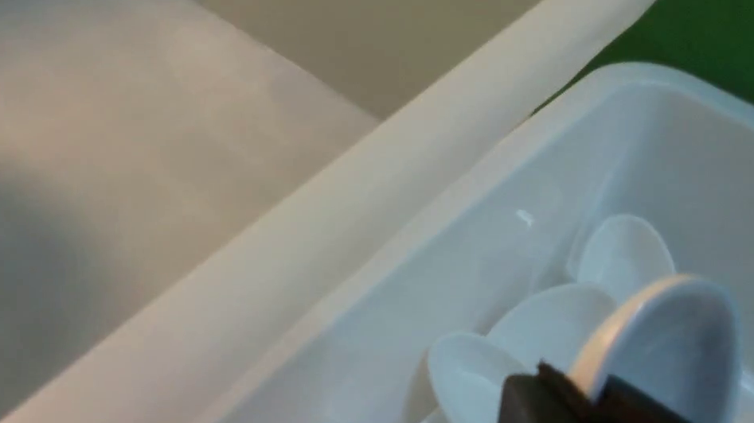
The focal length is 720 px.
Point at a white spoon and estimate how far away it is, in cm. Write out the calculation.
Pixel: (625, 261)
Edge pixels: (578, 281), (659, 235)
Span in the image = sqrt((659 - 578)^2 + (281 - 235)^2) = 93 px
Physical span: about 3.9 cm
Depth = focal length * physical span / span in the image = 720 * 3.9 / 93 = 30.2 cm
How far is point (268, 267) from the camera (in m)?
0.171
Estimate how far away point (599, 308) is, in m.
0.299
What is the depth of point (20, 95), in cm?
42.4
